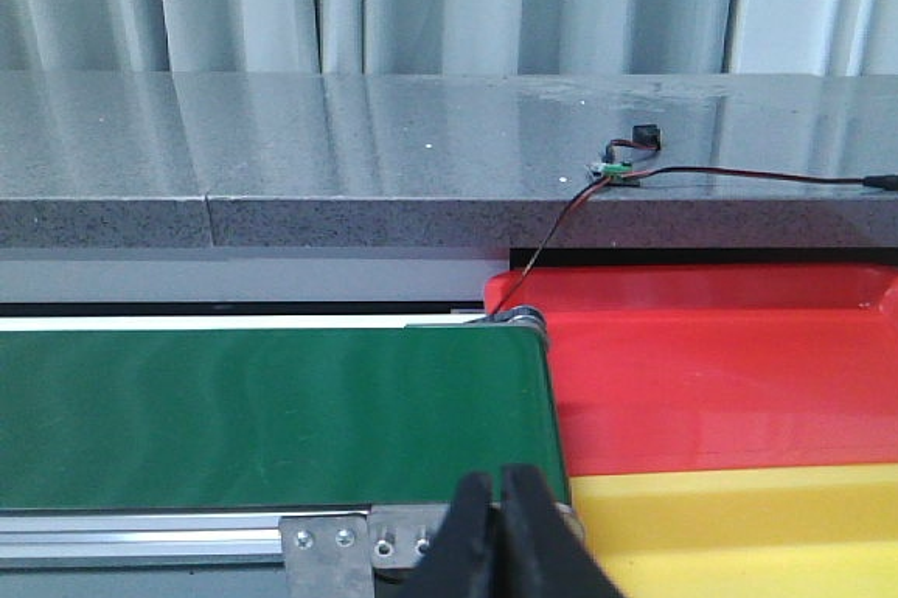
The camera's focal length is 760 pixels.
Which of the image's two halves, right or left, should you print if you want the part of the yellow tray @ [827, 587] in the print?

right

If I push the red tray @ [692, 368] from its left side, will it move toward the centre or away from the centre of the photo?

away from the centre

Would a gripper entering from the left border of the photo reach the yellow tray @ [827, 587] sooner than one entering from the right border?

no

